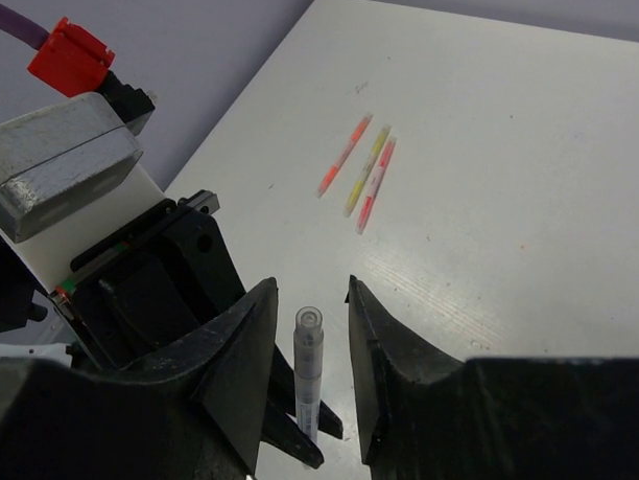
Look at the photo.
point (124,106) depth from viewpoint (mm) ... 134
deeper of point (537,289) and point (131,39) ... point (131,39)
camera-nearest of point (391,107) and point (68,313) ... point (68,313)
